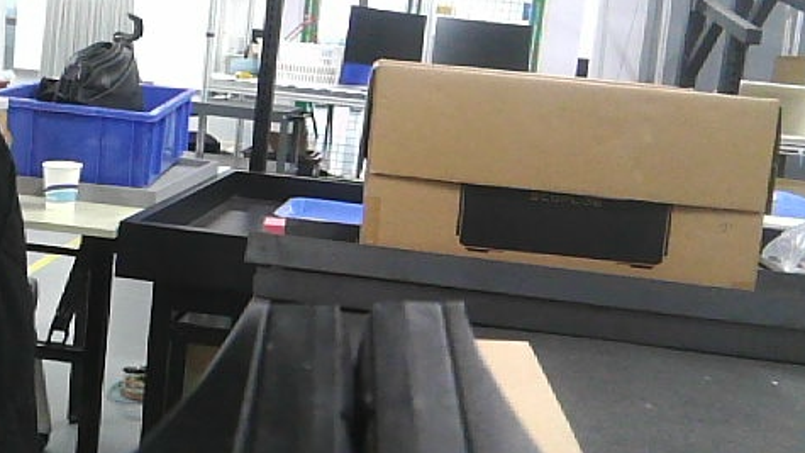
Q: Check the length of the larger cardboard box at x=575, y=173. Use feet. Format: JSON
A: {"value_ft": 1.5}
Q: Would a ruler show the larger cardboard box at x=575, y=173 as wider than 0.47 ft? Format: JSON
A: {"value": true}
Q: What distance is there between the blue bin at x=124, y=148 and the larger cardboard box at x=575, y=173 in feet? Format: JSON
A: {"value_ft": 3.2}
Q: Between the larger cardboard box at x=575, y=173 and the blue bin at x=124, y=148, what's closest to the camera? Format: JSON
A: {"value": "larger cardboard box"}
